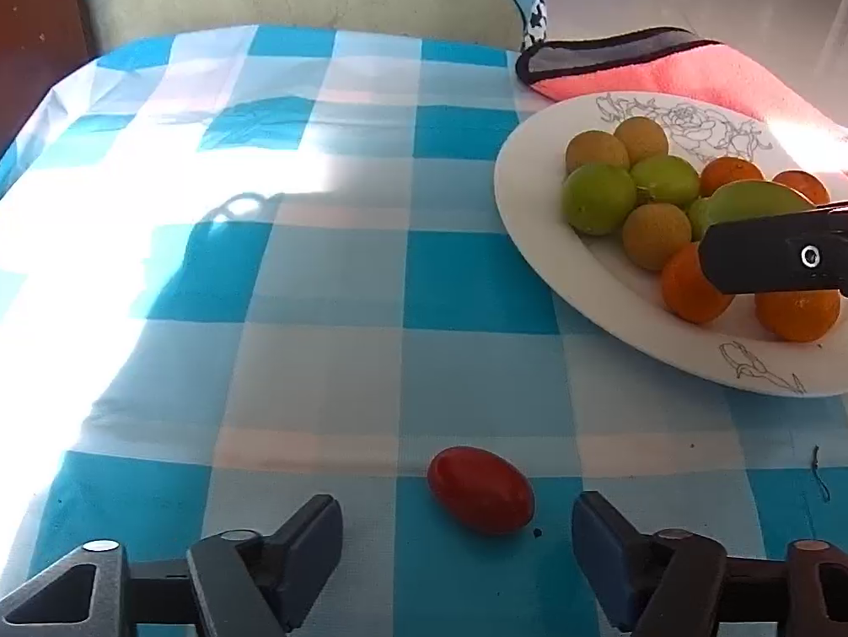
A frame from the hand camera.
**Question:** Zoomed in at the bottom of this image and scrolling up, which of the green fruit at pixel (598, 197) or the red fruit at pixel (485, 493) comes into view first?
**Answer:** The red fruit

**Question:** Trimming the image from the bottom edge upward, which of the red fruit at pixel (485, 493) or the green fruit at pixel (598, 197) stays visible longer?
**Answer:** The green fruit

